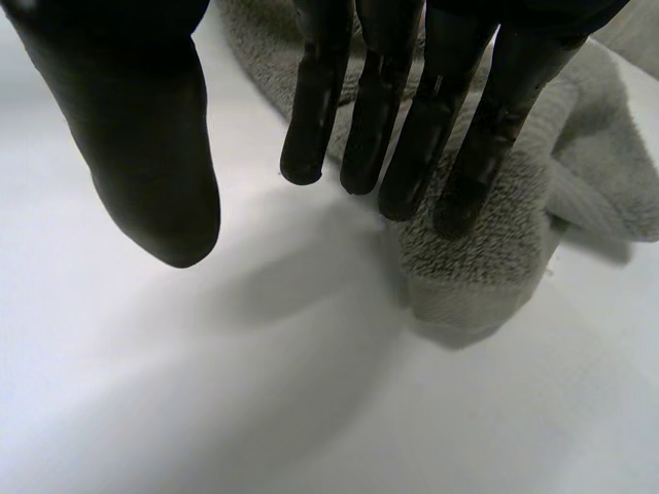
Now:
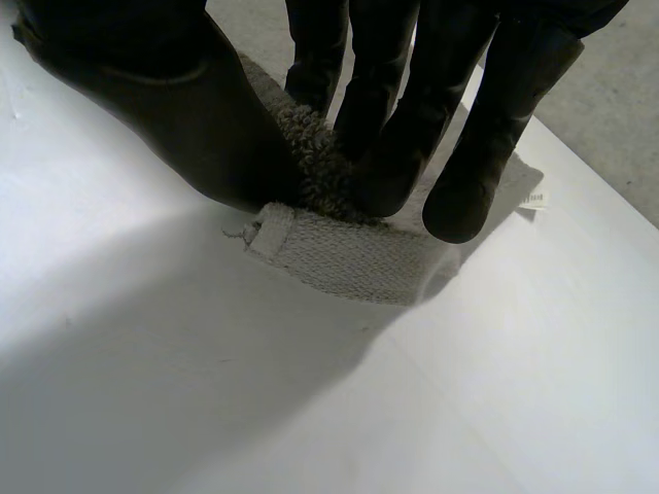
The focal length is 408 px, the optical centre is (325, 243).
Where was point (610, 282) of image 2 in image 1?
out of view
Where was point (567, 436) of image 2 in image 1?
out of view
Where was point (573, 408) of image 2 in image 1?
out of view
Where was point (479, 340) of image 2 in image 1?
out of view
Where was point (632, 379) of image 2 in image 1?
out of view
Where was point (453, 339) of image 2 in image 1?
out of view
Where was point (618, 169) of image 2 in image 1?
out of view
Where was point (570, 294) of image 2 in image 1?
out of view
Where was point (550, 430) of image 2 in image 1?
out of view
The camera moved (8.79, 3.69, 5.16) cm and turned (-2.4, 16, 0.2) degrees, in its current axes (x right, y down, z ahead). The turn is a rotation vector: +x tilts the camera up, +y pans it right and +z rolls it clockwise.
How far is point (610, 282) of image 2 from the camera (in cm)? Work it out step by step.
In image 1: out of view, so can't triangulate
Depth by eye ≈ 34.1 cm
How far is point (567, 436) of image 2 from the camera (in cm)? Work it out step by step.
In image 1: out of view, so can't triangulate
Depth by eye ≈ 19.7 cm
